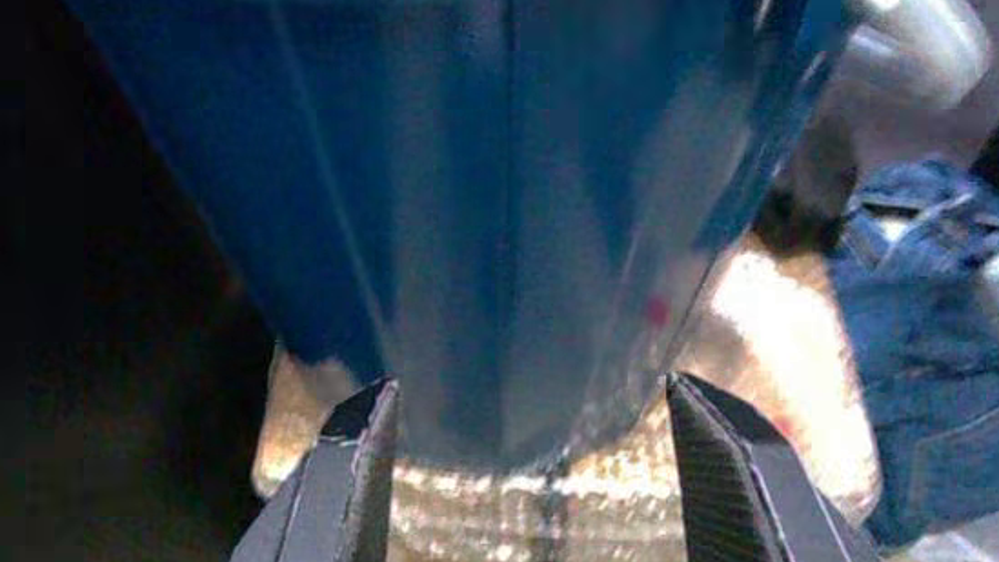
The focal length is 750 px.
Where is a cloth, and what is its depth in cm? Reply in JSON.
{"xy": [925, 259], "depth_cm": 56.5}
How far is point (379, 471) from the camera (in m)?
0.096
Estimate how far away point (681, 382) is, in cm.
10.9
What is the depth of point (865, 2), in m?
0.156
